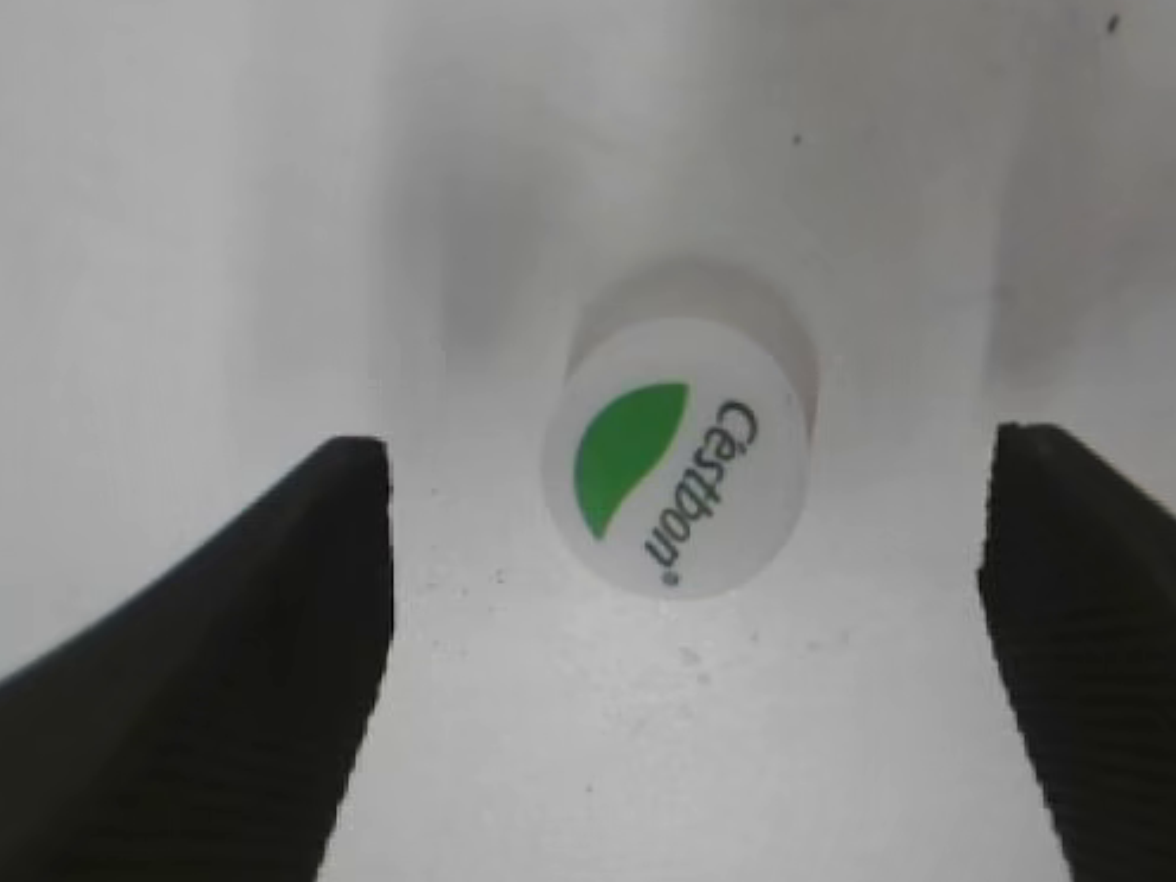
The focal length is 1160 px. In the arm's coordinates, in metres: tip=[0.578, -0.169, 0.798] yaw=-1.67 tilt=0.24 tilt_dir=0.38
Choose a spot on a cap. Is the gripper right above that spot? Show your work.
Cap: at (679, 456)
Spot straight below the gripper: (701, 475)
Offset right in the picture: about -0.002 m
Offset up in the picture: about 0.003 m
Picture right, in the arm's axes = (cos(yaw), sin(yaw)) = (cos(-1.67), sin(-1.67)) = (-0.099, -0.995)
Picture up, in the arm's axes = (-sin(yaw), cos(yaw)) = (0.995, -0.099)
Move = offset right * picture right + offset up * picture up = -0.002 * (-0.099, -0.995) + 0.003 * (0.995, -0.099) = (0.003, 0.002) m
Target = tip + move = (0.578, -0.169) + (0.003, 0.002) = (0.581, -0.167) m
Distance to move = sqrt(0.003^2 + 0.002^2) = 0.004 m
Lined up (within 0.02 m)? 0.004 < 0.02, so yes
